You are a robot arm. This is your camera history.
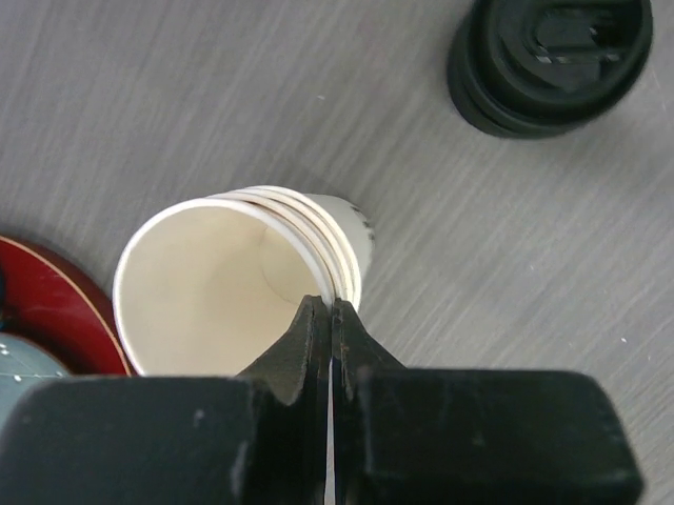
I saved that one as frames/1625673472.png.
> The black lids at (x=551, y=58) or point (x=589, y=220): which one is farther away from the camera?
Point (x=589, y=220).
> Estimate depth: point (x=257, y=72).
About 29.0 centimeters.
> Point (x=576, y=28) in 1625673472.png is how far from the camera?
About 19.2 centimeters.
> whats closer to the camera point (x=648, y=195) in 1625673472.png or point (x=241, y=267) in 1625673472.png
Point (x=241, y=267) in 1625673472.png.
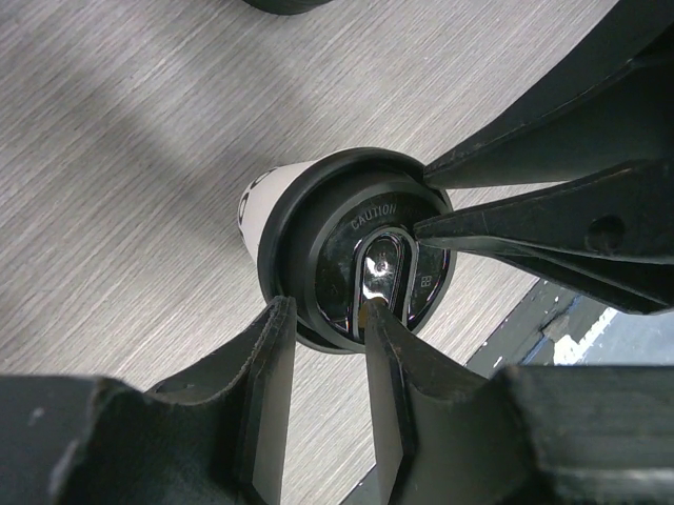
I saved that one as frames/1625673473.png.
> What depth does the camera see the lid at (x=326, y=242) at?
About 14.7 centimeters.
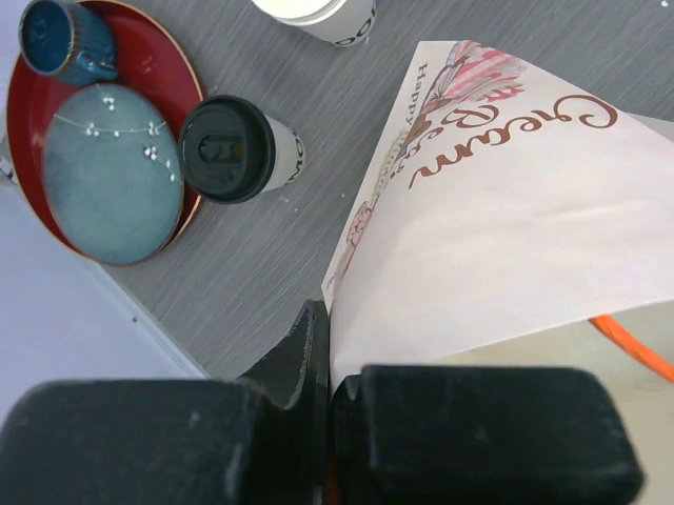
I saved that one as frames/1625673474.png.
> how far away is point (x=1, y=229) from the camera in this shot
About 56.5 centimeters.
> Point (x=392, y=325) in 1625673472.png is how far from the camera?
About 30.7 centimeters.
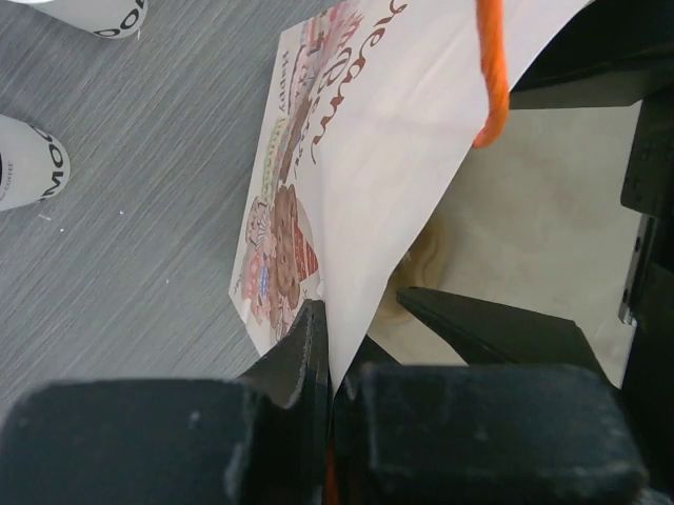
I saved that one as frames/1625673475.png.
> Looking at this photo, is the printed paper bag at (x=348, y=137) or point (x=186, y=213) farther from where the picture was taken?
Point (x=186, y=213).
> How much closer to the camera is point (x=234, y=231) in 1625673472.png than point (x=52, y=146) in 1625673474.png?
30.4 centimeters.
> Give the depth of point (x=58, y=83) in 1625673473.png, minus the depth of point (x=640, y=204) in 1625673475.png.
7.6 centimeters.
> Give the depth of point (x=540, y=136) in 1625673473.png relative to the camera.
About 11.7 centimeters.
